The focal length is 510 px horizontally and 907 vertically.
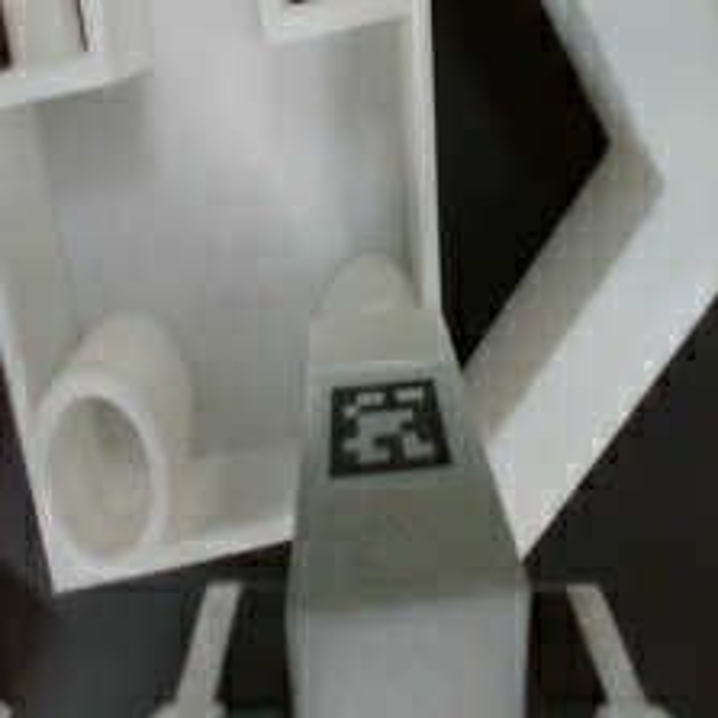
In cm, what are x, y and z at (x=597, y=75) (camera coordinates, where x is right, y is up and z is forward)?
(5.5, 3.7, 11.7)

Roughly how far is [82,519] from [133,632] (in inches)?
1.90

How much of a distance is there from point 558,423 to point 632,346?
1.9cm

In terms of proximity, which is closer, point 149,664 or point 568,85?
point 568,85

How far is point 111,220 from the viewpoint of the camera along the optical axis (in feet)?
0.475

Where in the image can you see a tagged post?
[387,420]

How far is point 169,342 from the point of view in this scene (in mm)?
149

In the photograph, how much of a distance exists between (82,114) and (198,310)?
4.2cm

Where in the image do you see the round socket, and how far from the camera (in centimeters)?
(114, 436), 15.3 centimeters

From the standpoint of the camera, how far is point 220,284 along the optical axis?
14.8cm

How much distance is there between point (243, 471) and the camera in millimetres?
153

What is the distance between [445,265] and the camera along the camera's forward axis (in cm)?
14.6

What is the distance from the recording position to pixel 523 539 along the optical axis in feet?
0.422

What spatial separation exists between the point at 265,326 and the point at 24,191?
64 mm

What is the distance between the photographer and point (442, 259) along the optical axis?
146mm

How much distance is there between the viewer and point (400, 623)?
2.62 inches

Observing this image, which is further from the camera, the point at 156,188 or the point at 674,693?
the point at 674,693

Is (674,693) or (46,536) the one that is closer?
(46,536)

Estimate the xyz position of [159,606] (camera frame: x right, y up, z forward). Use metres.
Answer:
(-0.068, -0.048, 0.175)
